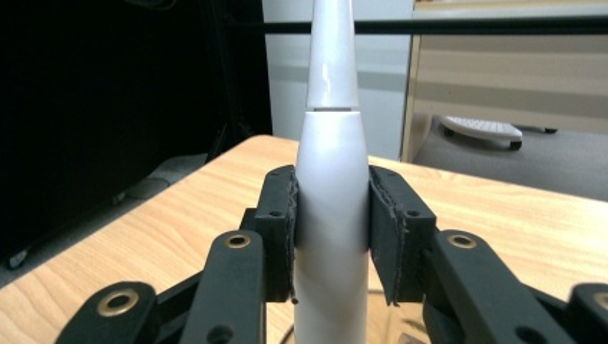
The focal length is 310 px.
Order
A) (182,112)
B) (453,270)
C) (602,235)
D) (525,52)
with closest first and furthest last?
1. (453,270)
2. (602,235)
3. (525,52)
4. (182,112)

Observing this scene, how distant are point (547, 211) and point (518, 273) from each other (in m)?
0.107

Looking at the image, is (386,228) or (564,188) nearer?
(386,228)

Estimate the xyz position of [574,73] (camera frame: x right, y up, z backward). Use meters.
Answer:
(0.898, 0.325, -1.026)

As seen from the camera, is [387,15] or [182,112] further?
[182,112]

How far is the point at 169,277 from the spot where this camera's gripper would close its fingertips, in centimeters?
21.8

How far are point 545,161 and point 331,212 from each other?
6.190 feet

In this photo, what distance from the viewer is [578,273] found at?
24.9cm

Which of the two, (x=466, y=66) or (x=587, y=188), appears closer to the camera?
(x=466, y=66)

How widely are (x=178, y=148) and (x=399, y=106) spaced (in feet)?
3.373

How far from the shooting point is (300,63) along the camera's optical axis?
1318mm

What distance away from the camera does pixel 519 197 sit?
0.340 meters

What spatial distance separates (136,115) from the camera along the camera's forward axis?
1249 millimetres

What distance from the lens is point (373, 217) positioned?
96mm

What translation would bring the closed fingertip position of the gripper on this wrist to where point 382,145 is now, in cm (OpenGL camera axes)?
(35.9, 13.0, -134.6)

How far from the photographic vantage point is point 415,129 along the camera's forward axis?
148.2cm

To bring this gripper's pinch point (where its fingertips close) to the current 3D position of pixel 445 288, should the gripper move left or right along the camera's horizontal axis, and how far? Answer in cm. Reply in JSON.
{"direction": "right", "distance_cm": 2.0}

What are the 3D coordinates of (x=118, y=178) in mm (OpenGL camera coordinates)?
(-758, -27, -1270)

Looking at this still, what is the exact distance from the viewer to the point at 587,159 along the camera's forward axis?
5.051ft

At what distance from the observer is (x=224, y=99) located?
134.4 cm

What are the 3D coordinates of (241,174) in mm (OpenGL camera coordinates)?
(-83, -3, -420)

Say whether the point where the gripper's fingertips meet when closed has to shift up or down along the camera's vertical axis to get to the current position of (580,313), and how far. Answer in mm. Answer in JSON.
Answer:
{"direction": "down", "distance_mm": 19}

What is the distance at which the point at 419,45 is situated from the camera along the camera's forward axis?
47.19 inches

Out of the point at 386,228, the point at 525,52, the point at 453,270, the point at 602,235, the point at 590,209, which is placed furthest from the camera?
the point at 525,52

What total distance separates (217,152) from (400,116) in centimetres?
84.6

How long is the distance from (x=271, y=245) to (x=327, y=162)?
3.2cm

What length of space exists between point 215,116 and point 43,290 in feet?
4.045
